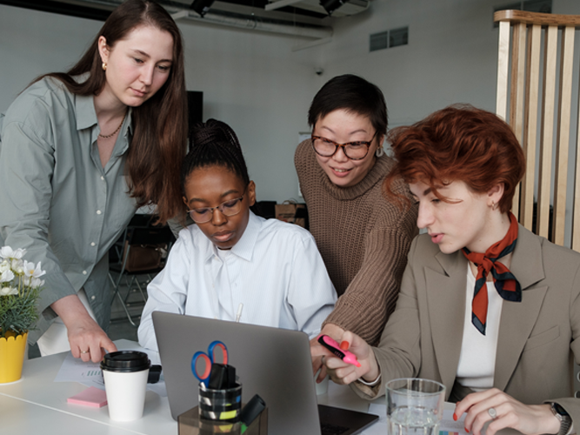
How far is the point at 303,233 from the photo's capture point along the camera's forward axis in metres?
1.89

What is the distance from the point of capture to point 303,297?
5.94 feet

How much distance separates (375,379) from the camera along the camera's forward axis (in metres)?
1.33

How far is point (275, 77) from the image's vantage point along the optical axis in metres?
11.0

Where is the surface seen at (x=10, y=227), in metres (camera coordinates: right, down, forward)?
(-0.81, 0.03, 1.72)

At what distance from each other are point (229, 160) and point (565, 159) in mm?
1243

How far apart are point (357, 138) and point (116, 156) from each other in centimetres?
86

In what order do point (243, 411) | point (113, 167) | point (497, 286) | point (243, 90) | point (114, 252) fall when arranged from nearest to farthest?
point (243, 411) < point (497, 286) < point (113, 167) < point (114, 252) < point (243, 90)

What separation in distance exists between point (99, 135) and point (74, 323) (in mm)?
714

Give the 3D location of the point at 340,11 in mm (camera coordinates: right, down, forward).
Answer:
(881, -3586, 10186)

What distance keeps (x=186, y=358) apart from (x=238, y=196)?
72 centimetres

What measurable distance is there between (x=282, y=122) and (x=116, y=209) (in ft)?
30.2

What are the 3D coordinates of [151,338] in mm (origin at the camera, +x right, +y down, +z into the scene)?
(-412, 362, 1762)

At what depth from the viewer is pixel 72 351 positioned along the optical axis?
1507 millimetres

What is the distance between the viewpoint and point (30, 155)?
69.1 inches

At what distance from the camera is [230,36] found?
10.4m

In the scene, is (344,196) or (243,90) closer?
(344,196)

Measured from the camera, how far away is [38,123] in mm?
1790

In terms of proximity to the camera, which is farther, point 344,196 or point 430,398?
point 344,196

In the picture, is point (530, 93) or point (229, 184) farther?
point (530, 93)

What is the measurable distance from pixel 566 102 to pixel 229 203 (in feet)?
4.26

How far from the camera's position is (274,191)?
435 inches

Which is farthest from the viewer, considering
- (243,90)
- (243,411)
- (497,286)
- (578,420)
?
(243,90)
